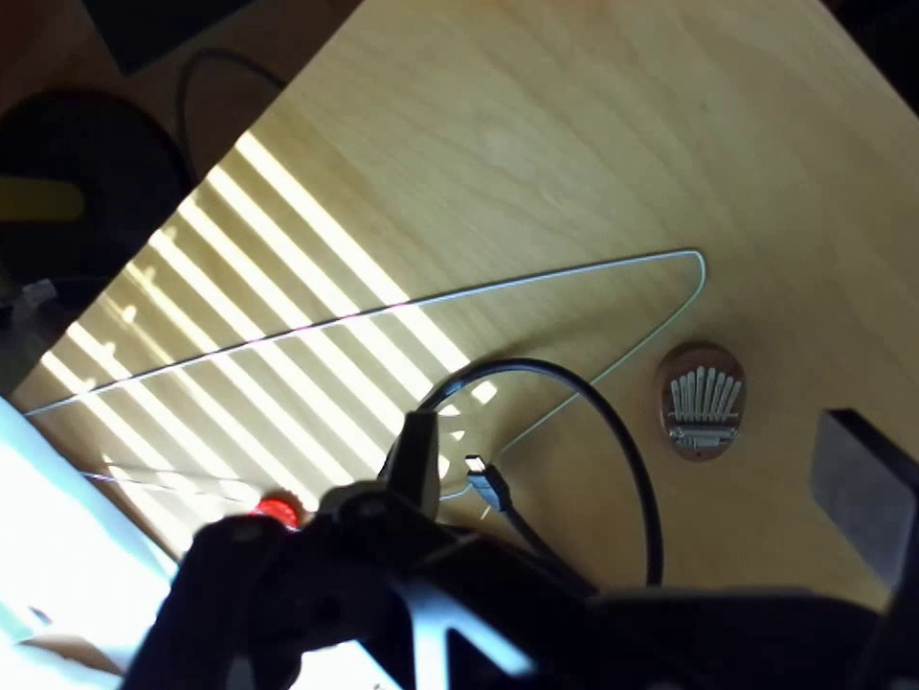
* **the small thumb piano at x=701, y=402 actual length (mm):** 71
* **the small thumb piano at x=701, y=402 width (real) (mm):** 49
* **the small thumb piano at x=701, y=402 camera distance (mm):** 403
